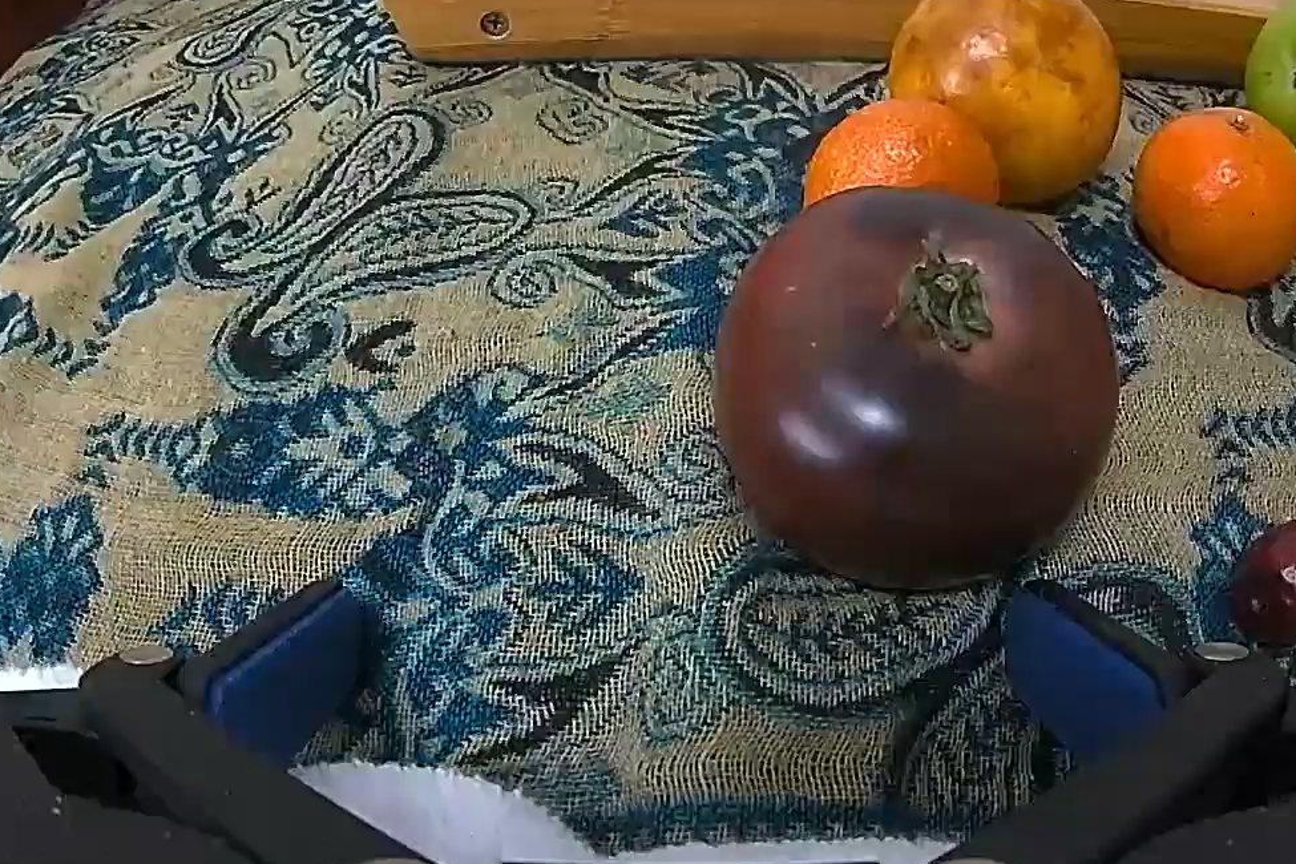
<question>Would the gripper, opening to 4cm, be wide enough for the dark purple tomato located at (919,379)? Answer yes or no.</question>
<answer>No</answer>
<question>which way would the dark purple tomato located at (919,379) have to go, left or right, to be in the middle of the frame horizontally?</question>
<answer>Left</answer>
